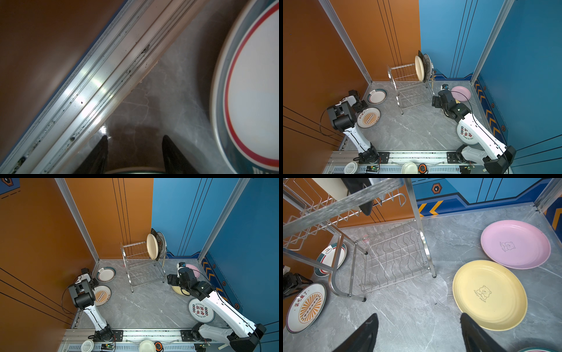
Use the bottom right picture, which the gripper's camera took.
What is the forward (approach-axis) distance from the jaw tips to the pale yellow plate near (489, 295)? That'd be 17.4 centimetres.
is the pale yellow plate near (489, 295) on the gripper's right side Yes.
